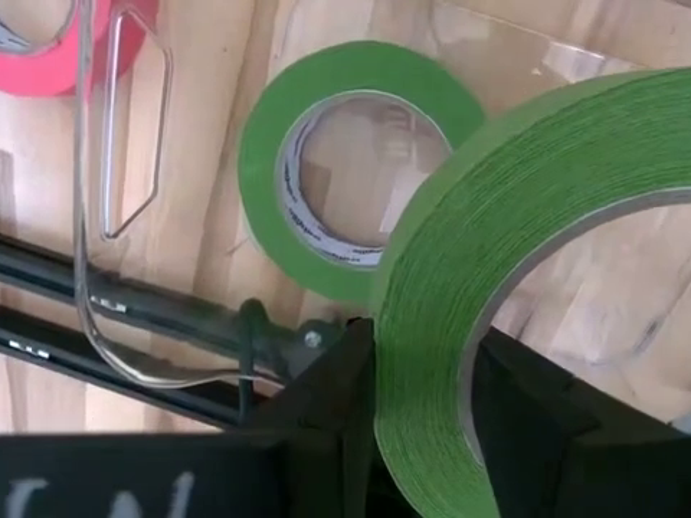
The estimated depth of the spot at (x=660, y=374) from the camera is 24 centimeters.
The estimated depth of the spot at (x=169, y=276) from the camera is 29 centimeters.
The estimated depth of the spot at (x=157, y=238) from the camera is 28 centimeters.
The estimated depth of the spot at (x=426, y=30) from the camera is 21 centimeters.
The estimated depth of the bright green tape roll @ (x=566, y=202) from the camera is 8 centimeters.
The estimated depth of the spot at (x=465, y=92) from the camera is 19 centimeters.
